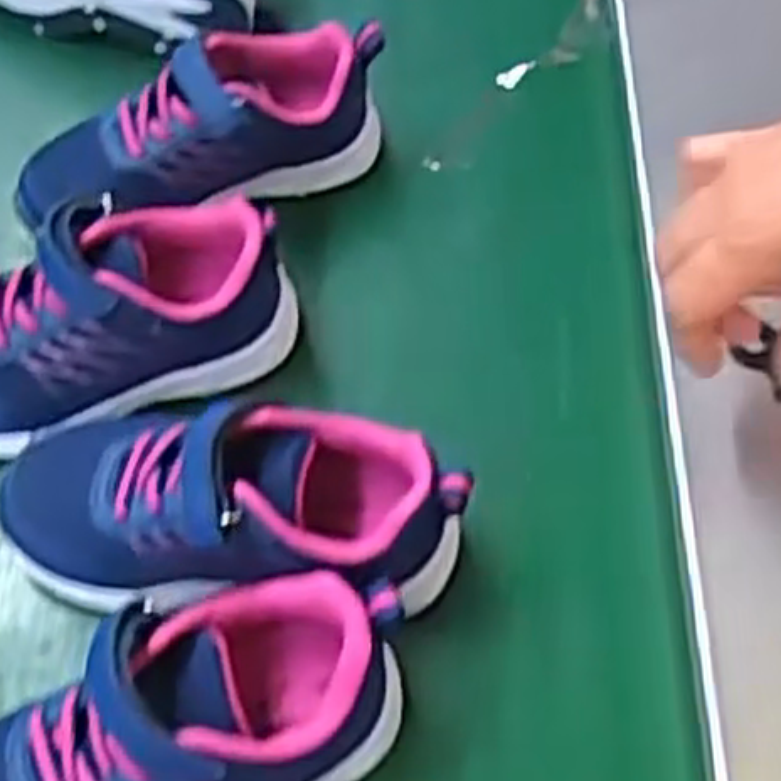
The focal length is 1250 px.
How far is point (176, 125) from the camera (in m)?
0.528
